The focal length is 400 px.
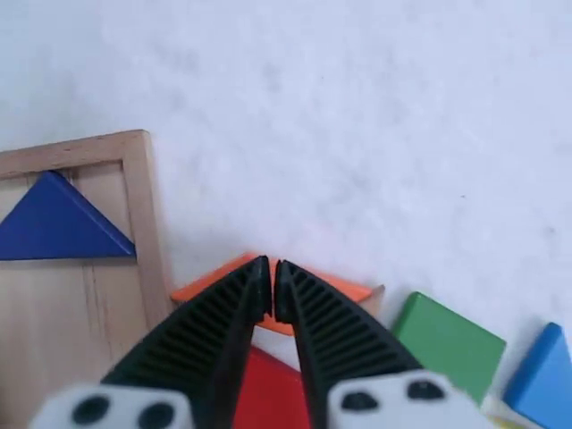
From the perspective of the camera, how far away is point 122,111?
165mm

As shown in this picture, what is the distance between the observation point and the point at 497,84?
0.154 meters

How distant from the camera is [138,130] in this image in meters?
0.161

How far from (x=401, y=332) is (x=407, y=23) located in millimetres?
117

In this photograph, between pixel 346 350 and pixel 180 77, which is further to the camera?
pixel 180 77

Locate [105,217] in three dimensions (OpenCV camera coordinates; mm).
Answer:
(-75, 1, 159)

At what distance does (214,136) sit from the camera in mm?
163

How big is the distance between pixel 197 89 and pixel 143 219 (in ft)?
0.184

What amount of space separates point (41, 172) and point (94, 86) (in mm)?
41

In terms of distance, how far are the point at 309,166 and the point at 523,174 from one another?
8.1 cm

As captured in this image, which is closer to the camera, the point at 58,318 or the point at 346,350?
the point at 346,350

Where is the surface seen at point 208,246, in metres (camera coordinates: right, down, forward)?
(-0.035, 0.013, 0.163)

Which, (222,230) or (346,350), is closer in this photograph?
(346,350)

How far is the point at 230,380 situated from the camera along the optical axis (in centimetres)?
9.4

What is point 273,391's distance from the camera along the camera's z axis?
153 millimetres

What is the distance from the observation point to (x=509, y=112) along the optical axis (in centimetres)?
15.3

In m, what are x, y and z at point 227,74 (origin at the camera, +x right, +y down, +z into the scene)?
(-0.028, -0.056, 0.162)

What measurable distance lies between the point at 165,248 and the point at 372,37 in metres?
0.117

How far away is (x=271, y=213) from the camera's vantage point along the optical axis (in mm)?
161

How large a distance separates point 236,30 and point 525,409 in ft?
0.585

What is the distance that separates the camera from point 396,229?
0.515ft
